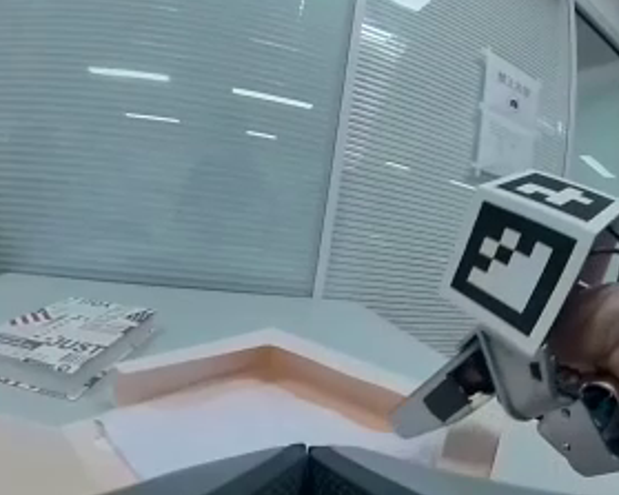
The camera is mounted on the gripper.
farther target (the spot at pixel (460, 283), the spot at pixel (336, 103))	spot at pixel (336, 103)
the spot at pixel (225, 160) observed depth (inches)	34.5
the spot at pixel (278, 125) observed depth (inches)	35.8
